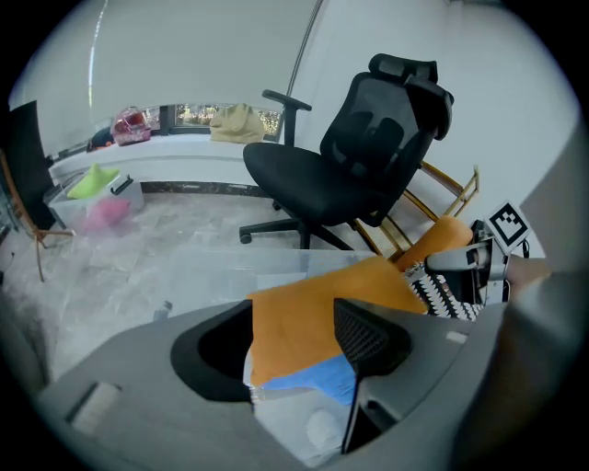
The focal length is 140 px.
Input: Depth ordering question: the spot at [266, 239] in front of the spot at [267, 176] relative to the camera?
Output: Nope
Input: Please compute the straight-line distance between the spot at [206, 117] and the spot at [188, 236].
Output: Around 36.3 inches
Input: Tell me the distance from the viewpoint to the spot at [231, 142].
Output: Around 33.4 inches
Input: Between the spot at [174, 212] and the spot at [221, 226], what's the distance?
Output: Around 15.8 inches
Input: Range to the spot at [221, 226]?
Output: Around 31.8 inches
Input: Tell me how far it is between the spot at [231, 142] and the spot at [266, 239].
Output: Around 30.0 inches
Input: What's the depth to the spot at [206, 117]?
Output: Around 30.3 inches
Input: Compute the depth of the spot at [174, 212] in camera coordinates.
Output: Around 31.1 inches
